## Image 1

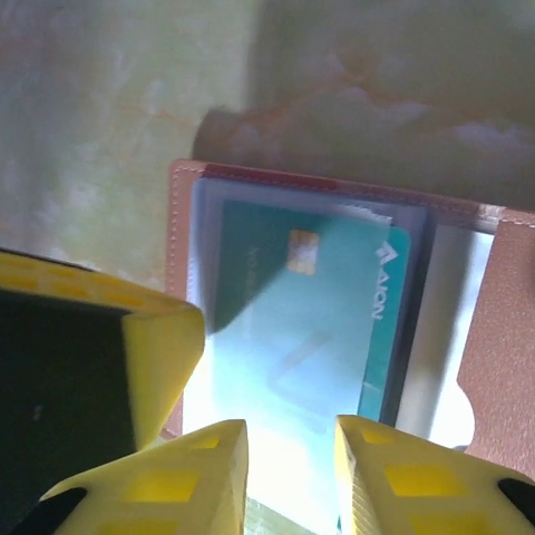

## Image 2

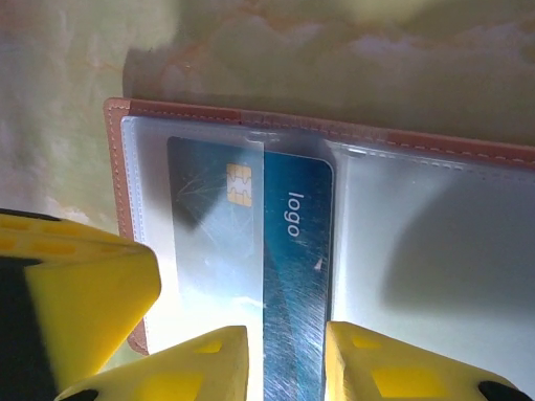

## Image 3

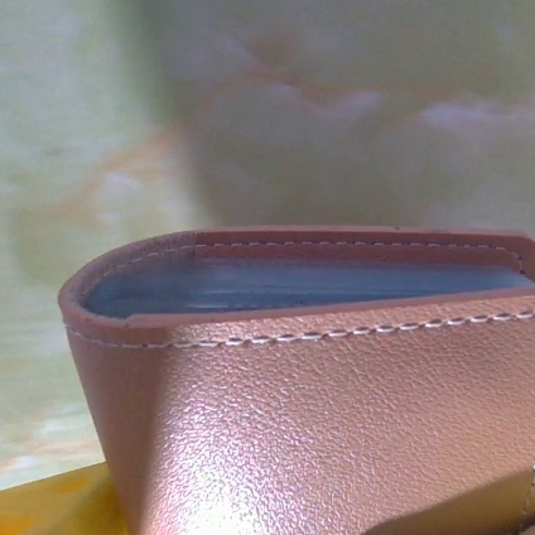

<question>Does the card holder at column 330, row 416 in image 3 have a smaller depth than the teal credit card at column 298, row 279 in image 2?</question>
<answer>yes</answer>
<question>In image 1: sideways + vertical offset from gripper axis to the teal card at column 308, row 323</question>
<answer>right 0.5 cm, up 1.0 cm</answer>
